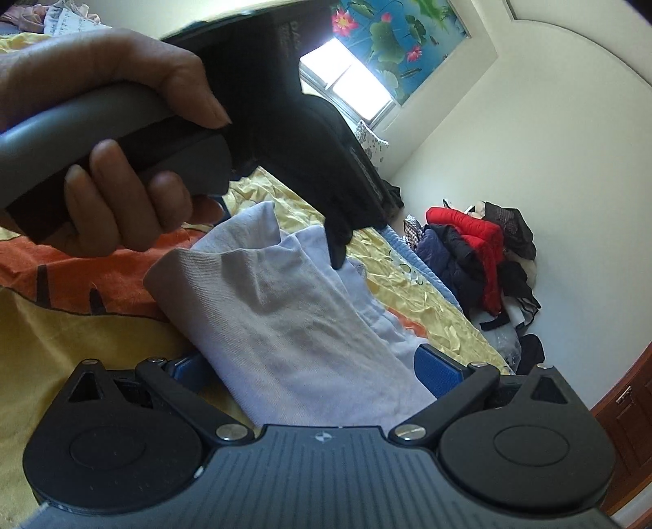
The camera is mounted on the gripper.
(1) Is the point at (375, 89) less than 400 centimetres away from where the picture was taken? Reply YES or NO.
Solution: YES
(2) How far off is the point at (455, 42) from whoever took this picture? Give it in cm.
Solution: The camera is 197.4 centimetres from the point at (455, 42).
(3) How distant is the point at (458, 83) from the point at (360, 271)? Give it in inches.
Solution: About 118.7 inches.
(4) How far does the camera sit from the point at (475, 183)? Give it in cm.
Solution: The camera is 219.1 centimetres from the point at (475, 183).
